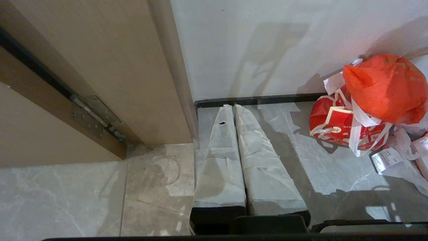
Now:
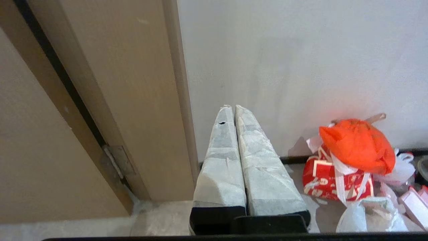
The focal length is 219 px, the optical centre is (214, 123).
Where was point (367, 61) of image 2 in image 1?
out of view
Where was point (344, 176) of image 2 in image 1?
[363, 126]
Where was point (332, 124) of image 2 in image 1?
[360, 59]
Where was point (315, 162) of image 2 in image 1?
[331, 108]
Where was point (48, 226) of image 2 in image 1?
[40, 170]
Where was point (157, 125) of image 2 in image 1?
[136, 73]
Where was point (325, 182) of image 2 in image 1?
[338, 130]
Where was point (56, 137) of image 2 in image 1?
out of view
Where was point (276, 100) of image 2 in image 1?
[296, 29]
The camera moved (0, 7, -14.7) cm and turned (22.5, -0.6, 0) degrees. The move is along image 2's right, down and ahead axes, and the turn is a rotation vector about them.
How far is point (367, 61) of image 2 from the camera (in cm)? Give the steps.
In image 1: out of view, so can't triangulate
Depth by eye ≈ 66.4 cm
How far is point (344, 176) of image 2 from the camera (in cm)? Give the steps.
In image 1: (363, 126)
Lens distortion: small
Without the rotation = (363, 126) rotated by (-22.5, 0.6, 0) degrees = (380, 218)
Parallax in y = 218 - 176 = 42 px
Pixels from centre = 218 - 123 = 95 px
Depth = (focal length * move down - pixels from centre * move ahead) / parallax = (219 * 7 - 95 * (-14.7)) / 42 = (1533 - (-1396.5)) / 42 = 2929.5 / 42 = 69.8 cm
